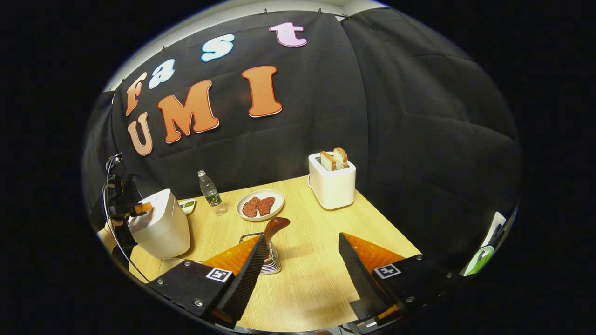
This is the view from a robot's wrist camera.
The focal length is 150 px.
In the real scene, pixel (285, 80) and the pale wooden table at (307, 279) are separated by 83.4 cm, point to point.
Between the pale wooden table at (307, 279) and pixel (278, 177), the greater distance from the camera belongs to pixel (278, 177).
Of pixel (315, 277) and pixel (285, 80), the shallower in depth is pixel (315, 277).
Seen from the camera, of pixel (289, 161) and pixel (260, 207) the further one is pixel (289, 161).
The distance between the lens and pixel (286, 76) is 57.6 cm.
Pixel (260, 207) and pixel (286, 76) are 67.6 cm apart.
